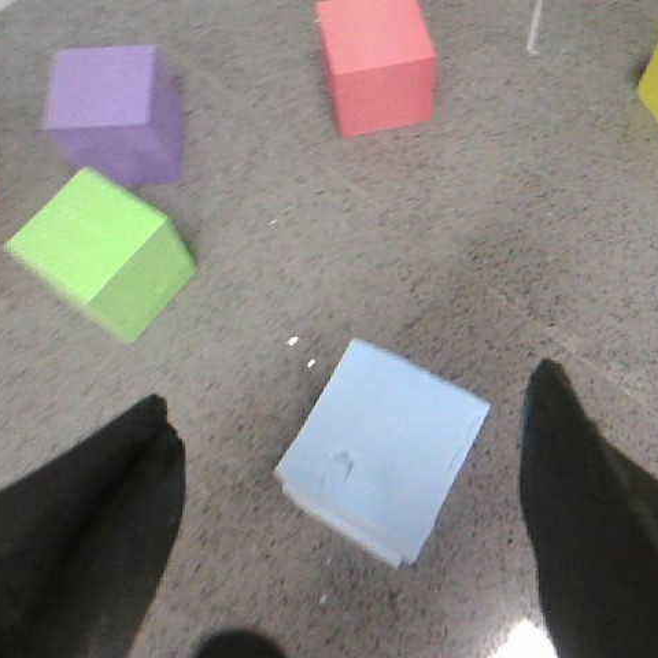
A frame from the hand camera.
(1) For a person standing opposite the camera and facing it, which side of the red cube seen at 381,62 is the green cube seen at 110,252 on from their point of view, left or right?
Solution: Right.
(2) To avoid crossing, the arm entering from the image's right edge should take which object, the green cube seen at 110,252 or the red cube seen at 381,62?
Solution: The red cube.
